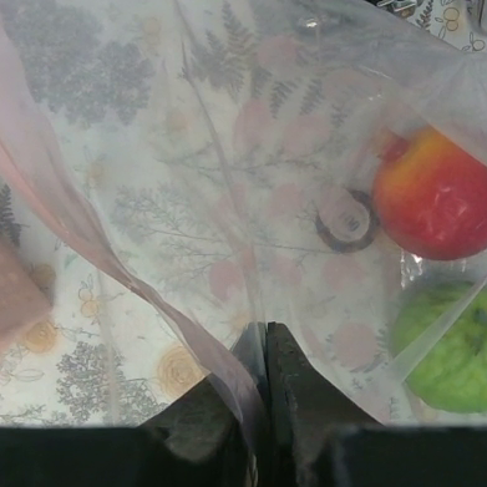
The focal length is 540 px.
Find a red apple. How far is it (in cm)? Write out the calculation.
Pixel: (445, 199)
Endpoints: (401, 247), (469, 154)
Size in the image = sqrt((469 - 401)^2 + (247 - 154)^2) = 115 px
Physical size ≈ 5.8 cm
Depth = focal length * physical size / size in the image = 540 * 5.8 / 115 = 27.2 cm
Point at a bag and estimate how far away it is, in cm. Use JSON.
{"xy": [280, 121], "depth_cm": 33.2}
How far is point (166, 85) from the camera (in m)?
0.336
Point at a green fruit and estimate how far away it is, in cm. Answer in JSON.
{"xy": [467, 379], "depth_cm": 27.9}
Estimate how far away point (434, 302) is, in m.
0.311
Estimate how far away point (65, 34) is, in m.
0.337
